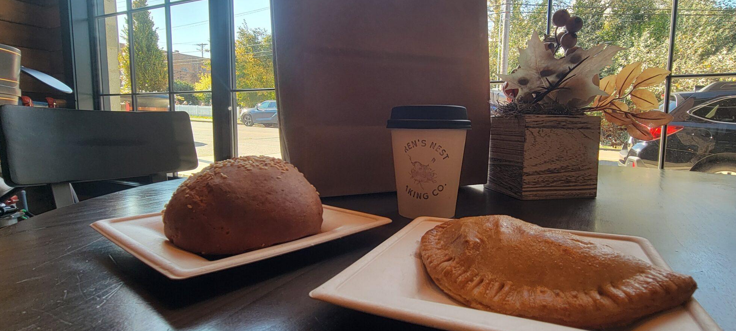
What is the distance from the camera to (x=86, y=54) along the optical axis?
3.43m

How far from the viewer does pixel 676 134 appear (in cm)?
158

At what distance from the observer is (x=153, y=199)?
2.30 feet

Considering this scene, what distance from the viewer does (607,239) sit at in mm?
355

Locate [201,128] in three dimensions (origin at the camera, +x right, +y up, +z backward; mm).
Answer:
(-1190, 268, -2678)

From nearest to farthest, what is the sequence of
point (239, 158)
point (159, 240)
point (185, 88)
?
point (159, 240) < point (239, 158) < point (185, 88)

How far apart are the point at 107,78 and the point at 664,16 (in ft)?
13.9

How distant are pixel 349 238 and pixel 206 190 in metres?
0.17

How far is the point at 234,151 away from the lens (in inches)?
100

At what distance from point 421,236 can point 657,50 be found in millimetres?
1919

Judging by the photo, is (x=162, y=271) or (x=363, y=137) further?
(x=363, y=137)

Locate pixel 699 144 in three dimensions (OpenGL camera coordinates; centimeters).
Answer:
(154, 10, -153)

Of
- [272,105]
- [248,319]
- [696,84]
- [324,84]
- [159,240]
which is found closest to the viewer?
[248,319]

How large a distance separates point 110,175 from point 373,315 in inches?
48.1

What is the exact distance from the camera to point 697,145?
5.05 feet

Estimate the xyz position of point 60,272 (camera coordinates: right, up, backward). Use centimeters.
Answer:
(-28, -10, -35)

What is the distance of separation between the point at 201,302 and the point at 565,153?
647 mm

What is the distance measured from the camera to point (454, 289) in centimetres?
26

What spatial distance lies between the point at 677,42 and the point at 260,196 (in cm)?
202

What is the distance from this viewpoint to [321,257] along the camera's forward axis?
1.25 feet

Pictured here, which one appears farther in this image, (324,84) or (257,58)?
(257,58)

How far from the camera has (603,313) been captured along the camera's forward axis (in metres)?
0.21

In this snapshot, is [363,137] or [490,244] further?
[363,137]
